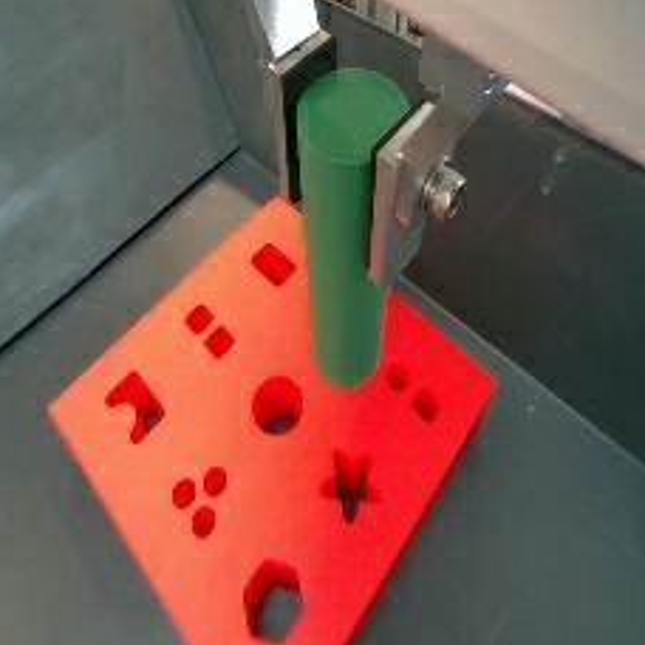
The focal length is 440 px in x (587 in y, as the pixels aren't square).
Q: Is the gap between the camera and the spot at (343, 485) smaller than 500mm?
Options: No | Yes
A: Yes
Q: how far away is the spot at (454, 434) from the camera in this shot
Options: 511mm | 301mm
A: 301mm
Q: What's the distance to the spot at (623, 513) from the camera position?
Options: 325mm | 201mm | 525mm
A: 325mm
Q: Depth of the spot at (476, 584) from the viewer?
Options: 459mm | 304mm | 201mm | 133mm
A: 304mm
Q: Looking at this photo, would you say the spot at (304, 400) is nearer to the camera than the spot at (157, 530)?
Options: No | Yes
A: No
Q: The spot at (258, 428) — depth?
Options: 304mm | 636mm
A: 304mm
